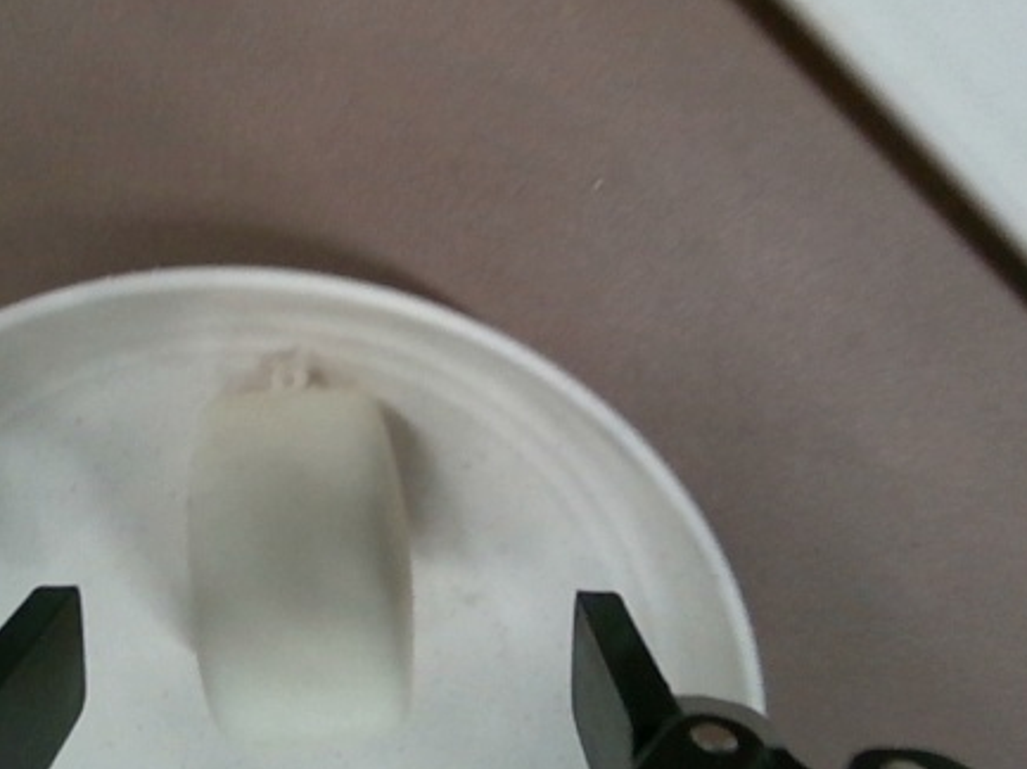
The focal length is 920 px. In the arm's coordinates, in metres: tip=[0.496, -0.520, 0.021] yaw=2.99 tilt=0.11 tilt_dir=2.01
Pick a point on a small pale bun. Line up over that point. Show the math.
Small pale bun: pixel (297, 558)
Spot straight below the gripper: (326, 646)
Gap right in the image ~ -0.005 m
Gap up in the image ~ 0.017 m
Image right, in the arm's axes = (cos(yaw), sin(yaw)) = (cos(2.99), sin(2.99)) = (-0.989, 0.151)
Image up, in the arm's axes = (-sin(yaw), cos(yaw)) = (-0.151, -0.989)
Move = gap right * image right + gap up * image up = -0.005 * (-0.989, 0.151) + 0.017 * (-0.151, -0.989) = (0.002, -0.018) m
New position = tip + move = (0.496, -0.520) + (0.002, -0.018) = (0.498, -0.538) m
Distance to move = sqrt(0.002**2 + (-0.018)**2) = 0.018 m
Lined up already (within 0.02 m)? 0.018 < 0.02, so yes
